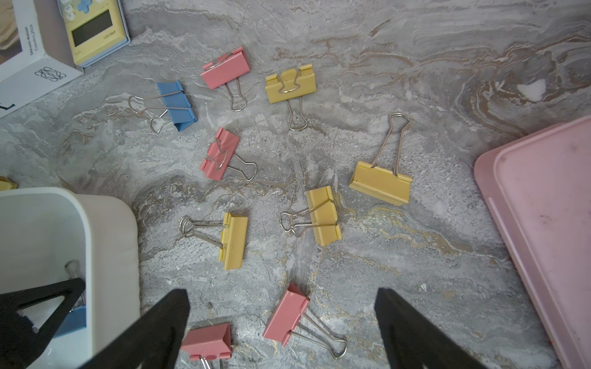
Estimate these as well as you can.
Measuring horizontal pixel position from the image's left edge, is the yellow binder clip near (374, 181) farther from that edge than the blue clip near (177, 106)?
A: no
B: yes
B
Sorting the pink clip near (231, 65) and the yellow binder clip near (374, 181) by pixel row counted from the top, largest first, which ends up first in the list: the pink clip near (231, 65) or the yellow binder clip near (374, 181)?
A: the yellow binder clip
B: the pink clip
A
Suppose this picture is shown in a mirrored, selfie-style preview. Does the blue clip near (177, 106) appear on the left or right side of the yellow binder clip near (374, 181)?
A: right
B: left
A
